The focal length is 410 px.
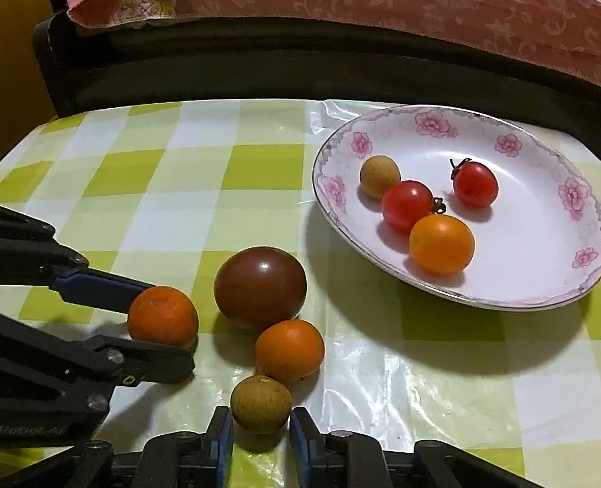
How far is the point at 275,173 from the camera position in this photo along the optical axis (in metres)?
0.283

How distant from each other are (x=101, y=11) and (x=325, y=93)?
0.774 feet

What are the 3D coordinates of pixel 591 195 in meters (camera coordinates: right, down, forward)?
(0.185, -0.040, 0.212)

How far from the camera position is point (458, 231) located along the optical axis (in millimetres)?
191

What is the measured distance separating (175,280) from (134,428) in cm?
8.7

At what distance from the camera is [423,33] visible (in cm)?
30.2

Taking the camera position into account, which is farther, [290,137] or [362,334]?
[290,137]

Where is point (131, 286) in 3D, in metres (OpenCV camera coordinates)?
(-0.079, 0.018, 0.180)

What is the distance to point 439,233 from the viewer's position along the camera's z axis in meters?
0.192

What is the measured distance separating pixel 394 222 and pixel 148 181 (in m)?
0.178

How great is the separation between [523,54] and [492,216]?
17.5 cm

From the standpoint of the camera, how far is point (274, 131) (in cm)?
32.0

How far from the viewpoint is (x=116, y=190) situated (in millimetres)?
280

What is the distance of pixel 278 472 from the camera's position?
145 mm

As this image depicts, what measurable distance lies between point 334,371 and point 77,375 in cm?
11.1

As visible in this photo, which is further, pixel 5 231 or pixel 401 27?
pixel 401 27

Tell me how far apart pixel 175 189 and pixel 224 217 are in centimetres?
5.0

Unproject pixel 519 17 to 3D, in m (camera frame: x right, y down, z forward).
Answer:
(0.185, -0.199, 0.270)

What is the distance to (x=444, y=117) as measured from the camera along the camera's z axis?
281mm

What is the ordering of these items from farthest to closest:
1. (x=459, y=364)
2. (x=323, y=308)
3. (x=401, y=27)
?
1. (x=401, y=27)
2. (x=323, y=308)
3. (x=459, y=364)

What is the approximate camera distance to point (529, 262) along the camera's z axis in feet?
0.686

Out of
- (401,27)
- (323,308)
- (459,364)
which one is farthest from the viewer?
(401,27)
